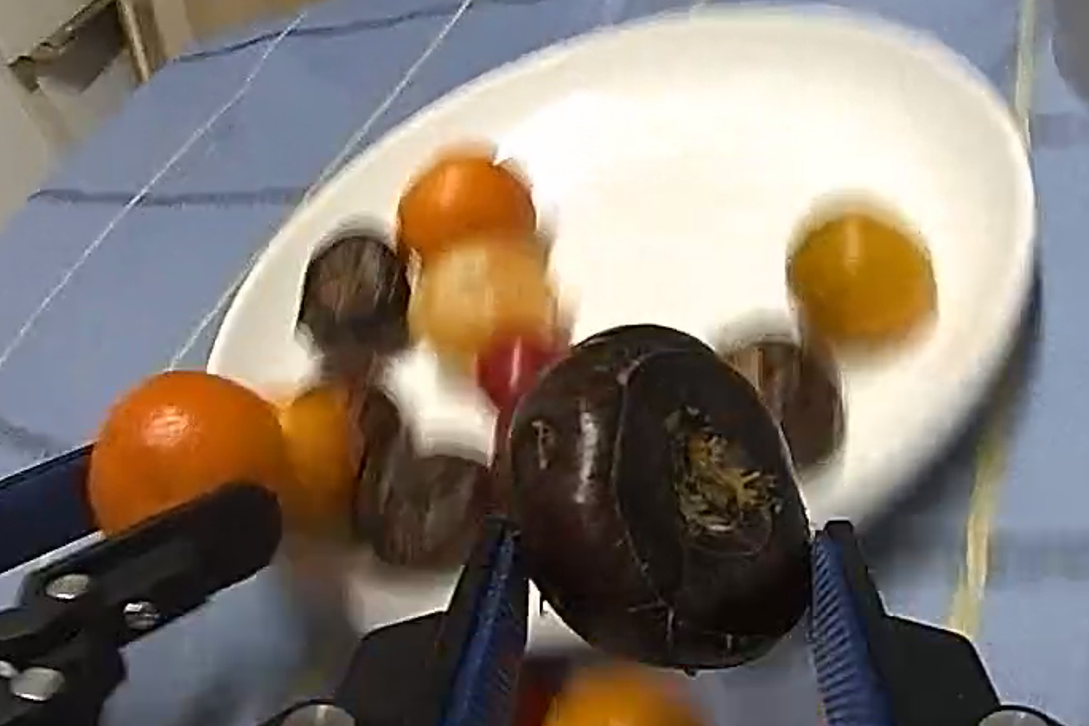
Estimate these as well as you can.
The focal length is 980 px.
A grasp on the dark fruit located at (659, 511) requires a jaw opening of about 3.6cm.
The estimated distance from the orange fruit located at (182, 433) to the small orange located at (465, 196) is 14.0cm.
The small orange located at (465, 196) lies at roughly 30.0cm from the camera.
